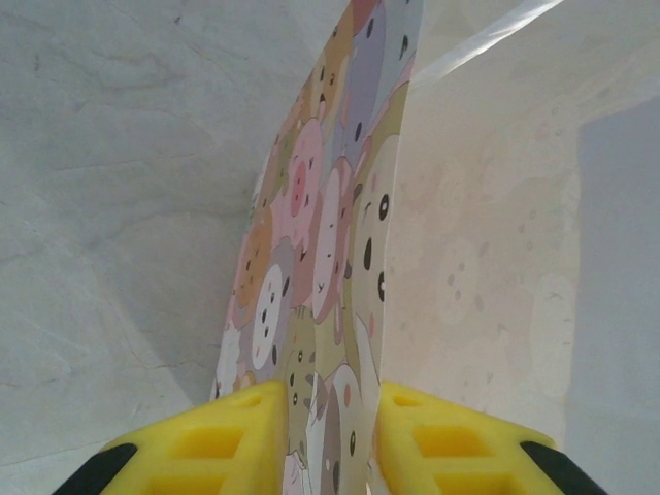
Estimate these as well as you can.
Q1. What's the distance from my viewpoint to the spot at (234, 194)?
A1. 34.0 cm

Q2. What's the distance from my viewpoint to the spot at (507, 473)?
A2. 5.6 cm

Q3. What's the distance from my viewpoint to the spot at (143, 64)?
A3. 32.8 cm

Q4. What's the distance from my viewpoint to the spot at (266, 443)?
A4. 6.5 cm

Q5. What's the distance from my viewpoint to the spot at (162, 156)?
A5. 32.4 cm

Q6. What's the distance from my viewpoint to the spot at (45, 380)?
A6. 27.8 cm

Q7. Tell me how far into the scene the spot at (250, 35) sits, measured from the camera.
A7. 36.3 cm

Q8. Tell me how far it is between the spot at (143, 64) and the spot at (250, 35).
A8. 9.7 cm

